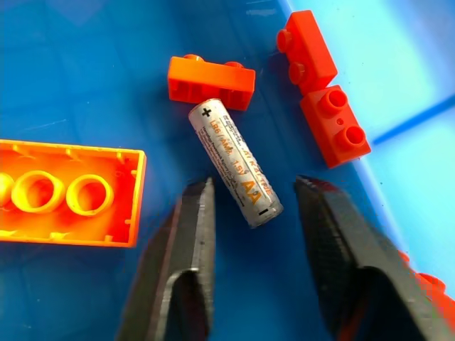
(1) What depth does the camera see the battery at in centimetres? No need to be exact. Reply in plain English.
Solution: The photo places the battery at a depth of 10 centimetres.
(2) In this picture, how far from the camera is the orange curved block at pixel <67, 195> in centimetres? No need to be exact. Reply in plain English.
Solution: From the viewpoint of this photo, the orange curved block at pixel <67, 195> is 9 centimetres away.
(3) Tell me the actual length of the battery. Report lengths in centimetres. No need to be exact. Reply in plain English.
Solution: The overall length of the battery works out to 5 centimetres.
